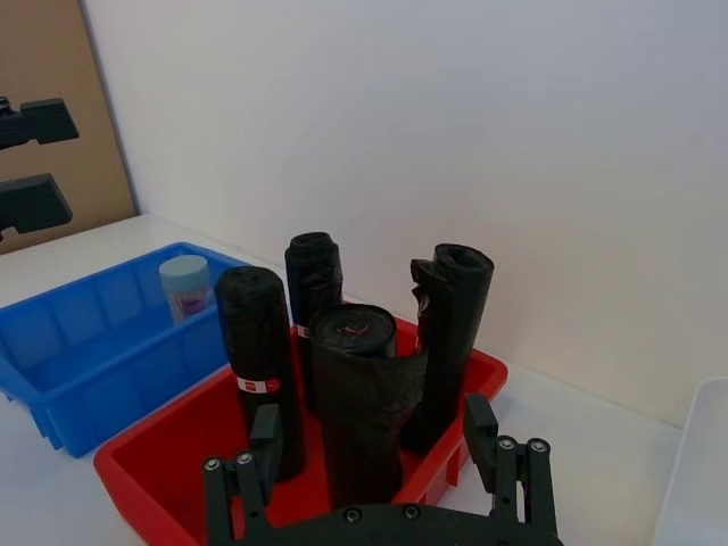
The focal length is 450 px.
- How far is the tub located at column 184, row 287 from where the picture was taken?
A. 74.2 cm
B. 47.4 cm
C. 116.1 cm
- B
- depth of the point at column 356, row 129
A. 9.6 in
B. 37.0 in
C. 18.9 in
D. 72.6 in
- C
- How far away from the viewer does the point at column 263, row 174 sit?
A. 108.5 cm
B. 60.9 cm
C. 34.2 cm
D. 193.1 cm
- B
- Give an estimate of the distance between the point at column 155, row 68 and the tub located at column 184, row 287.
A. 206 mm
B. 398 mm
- B
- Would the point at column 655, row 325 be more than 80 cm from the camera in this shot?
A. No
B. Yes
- A
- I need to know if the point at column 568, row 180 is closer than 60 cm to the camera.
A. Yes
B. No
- A
